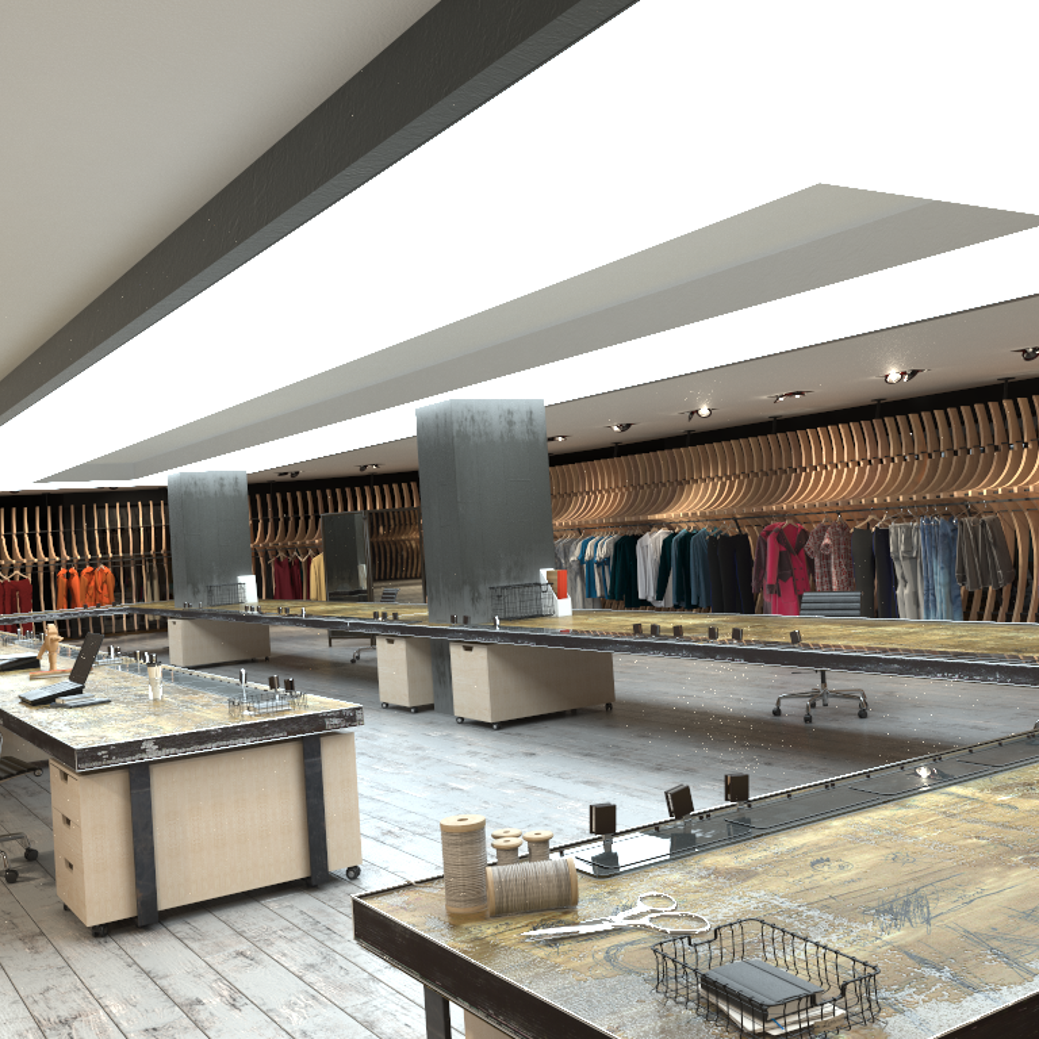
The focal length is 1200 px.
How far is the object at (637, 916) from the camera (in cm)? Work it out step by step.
Opposite edges: (524, 933), (711, 925)
Actual size ≈ 33.3 cm
Apparent size = √((711 - 524)² + (933 - 925)²) = 187 px
Distance from the camera = focal length × actual size / apparent size = 1200 × 33.3 / 187 = 213.7 cm
